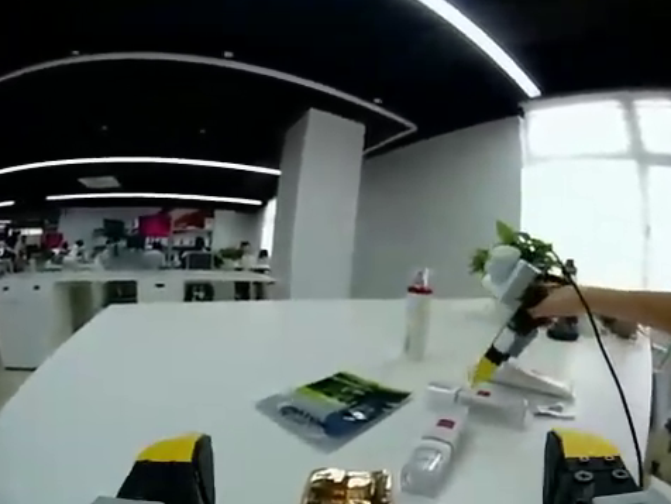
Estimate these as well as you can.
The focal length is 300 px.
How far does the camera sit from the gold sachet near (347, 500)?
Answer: 15.0 cm
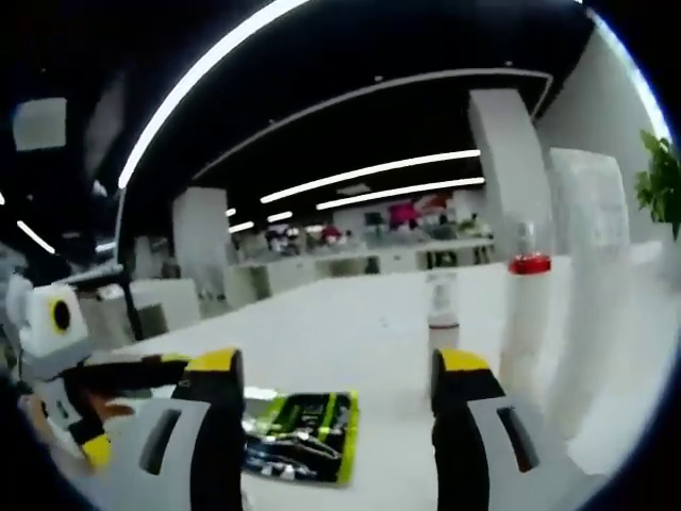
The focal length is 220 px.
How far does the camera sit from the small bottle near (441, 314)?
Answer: 16.8 cm
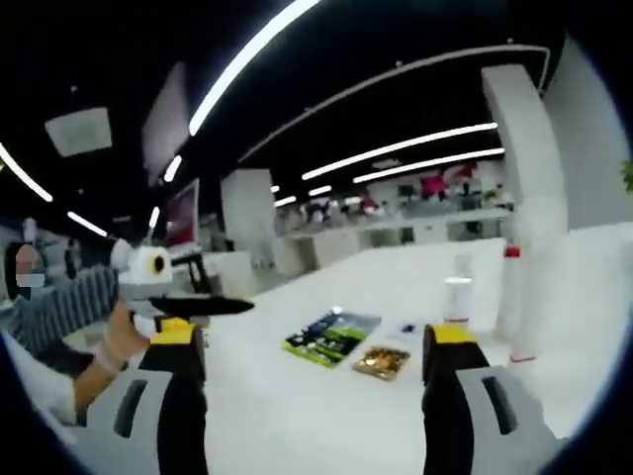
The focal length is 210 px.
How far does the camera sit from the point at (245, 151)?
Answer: 401.1 cm
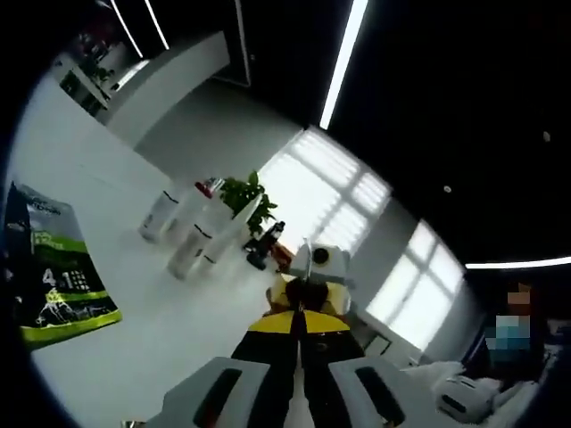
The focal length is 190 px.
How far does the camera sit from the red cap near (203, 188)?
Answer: 33.7 cm
